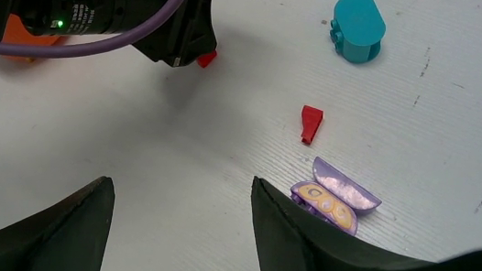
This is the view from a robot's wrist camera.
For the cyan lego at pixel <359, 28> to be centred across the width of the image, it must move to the left.
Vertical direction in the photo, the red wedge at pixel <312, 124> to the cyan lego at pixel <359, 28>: up.
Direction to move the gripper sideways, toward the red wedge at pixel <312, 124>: right.
